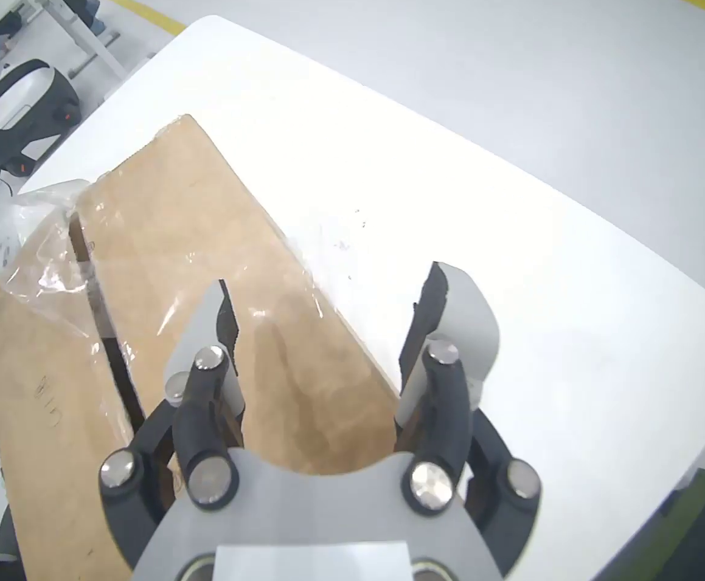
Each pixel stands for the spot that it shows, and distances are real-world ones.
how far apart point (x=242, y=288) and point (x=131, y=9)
I get 303 centimetres.
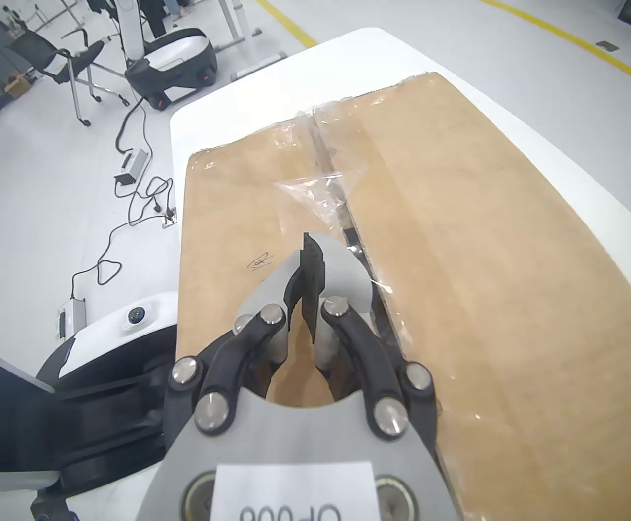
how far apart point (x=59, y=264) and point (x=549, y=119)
I get 275 centimetres.
